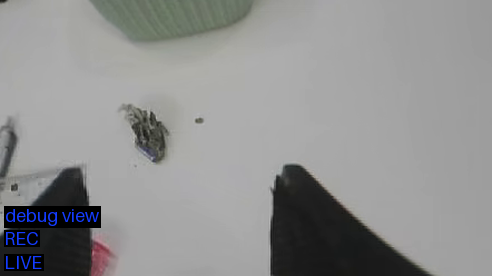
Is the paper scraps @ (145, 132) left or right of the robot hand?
left
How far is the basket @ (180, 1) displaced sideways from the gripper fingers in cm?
right 0.8cm
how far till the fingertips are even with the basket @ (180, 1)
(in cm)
about 30.8cm
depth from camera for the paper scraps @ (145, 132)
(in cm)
about 41.3cm
